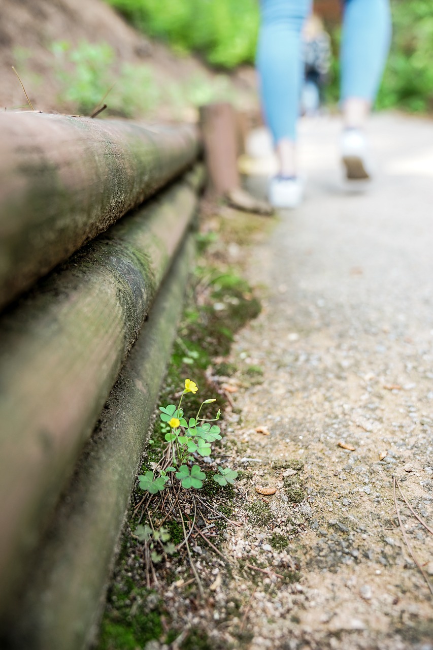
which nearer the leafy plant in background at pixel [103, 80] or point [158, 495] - point [158, 495]
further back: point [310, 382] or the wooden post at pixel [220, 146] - the wooden post at pixel [220, 146]
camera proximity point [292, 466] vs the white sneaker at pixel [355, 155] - point [292, 466]
